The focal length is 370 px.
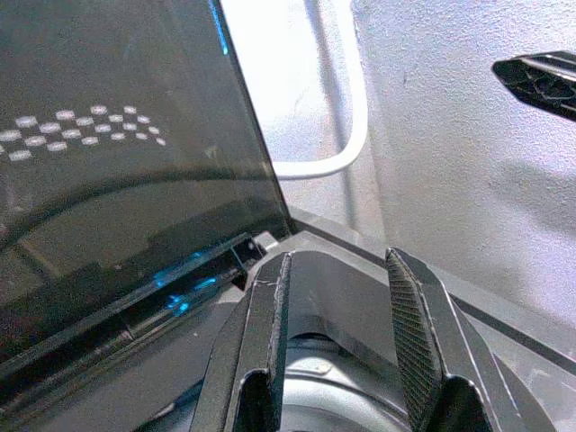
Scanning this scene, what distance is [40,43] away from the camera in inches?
7.99

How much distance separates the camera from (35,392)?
24.7 cm

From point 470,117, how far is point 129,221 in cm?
48.2

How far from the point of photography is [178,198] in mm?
276

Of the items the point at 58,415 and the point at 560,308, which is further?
the point at 560,308

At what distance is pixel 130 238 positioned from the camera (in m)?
0.267

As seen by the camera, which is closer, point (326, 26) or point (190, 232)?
point (190, 232)

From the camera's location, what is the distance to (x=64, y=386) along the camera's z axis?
25.4 cm

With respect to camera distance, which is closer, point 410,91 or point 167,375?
point 167,375

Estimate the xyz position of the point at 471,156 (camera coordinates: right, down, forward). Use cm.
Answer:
(27.2, -9.0, 55.0)

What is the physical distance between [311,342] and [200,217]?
0.171 meters

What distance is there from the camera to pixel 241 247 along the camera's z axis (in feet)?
1.001

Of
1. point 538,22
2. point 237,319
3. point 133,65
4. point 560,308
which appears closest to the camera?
point 237,319

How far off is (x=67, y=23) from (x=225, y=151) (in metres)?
0.124

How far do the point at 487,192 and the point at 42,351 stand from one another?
0.573 meters

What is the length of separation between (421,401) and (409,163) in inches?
24.32

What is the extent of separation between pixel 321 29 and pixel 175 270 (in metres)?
0.424

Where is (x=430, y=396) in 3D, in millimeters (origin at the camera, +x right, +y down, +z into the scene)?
(27, 35, 70)

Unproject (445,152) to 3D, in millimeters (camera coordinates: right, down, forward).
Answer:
(247, -100, 582)

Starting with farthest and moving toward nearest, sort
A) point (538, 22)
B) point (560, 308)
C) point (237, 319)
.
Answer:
1. point (560, 308)
2. point (538, 22)
3. point (237, 319)

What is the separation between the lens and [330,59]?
0.561m

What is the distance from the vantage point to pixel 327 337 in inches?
13.98

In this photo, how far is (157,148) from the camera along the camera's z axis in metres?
0.257
